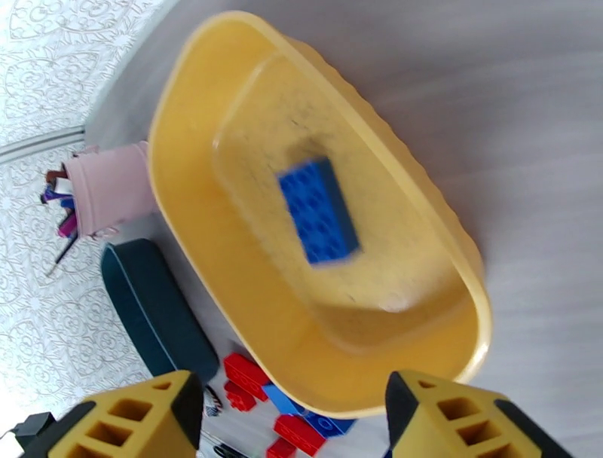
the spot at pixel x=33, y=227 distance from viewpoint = 19 in
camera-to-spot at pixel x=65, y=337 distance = 21 in
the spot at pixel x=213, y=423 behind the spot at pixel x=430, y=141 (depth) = 15 in
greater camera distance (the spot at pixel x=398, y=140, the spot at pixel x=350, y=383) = The spot at pixel x=350, y=383
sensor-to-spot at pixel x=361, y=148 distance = 7 in
